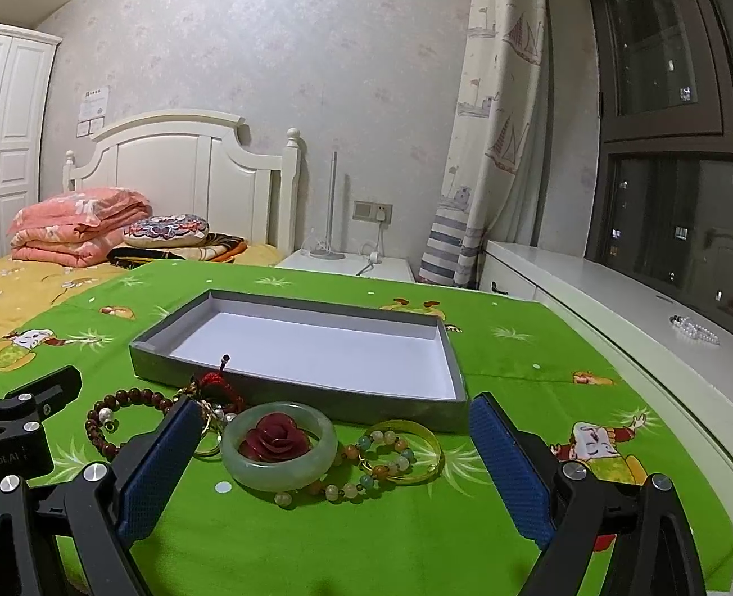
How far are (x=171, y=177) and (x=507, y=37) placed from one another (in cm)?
160.1

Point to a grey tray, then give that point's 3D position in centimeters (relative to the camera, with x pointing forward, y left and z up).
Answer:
[279,390], at (25.2, 6.6, -7.0)

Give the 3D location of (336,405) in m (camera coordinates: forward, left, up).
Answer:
(0.254, 0.022, -0.081)

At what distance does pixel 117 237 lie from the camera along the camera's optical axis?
1.24 meters

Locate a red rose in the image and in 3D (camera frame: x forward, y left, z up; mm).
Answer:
(279, 438), at (207, 55, -91)

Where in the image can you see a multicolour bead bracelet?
(368, 479)

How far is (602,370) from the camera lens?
376 mm

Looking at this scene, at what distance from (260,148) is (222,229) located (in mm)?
438

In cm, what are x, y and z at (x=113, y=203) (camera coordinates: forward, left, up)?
(124.4, 115.3, 45.0)

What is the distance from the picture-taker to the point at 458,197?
47.71 inches

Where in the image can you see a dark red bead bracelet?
[121,418]

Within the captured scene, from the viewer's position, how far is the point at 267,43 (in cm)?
132.2

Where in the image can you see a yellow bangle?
[419, 441]

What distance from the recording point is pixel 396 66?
4.443ft

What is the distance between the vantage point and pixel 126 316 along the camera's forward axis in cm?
37.4

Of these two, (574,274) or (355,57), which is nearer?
(574,274)

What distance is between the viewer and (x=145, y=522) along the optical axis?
5.7 centimetres

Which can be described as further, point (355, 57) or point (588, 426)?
point (355, 57)

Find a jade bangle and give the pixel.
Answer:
(279, 466)

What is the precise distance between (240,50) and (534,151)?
56.63 inches

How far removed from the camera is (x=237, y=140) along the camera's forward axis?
1437 mm

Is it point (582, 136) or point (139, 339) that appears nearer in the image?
point (139, 339)

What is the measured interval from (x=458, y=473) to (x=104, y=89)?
2422 mm
